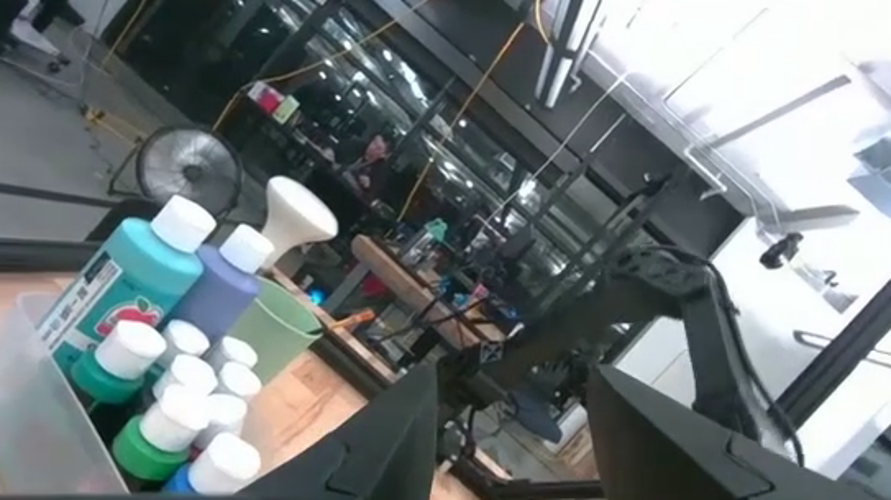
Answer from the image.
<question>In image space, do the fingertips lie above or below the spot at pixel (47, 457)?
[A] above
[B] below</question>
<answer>[A]</answer>
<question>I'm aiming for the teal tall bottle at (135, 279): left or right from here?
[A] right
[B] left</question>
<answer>[B]</answer>
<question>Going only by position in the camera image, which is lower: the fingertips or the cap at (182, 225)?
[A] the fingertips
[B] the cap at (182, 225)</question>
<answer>[A]</answer>
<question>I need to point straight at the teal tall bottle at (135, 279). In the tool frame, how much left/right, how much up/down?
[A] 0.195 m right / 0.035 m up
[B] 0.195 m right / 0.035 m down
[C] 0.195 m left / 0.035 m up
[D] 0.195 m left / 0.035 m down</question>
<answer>[D]</answer>
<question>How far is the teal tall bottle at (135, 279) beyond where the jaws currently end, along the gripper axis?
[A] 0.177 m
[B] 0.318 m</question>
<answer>[A]</answer>
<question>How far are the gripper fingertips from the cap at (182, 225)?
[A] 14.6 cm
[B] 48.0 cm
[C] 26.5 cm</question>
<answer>[C]</answer>
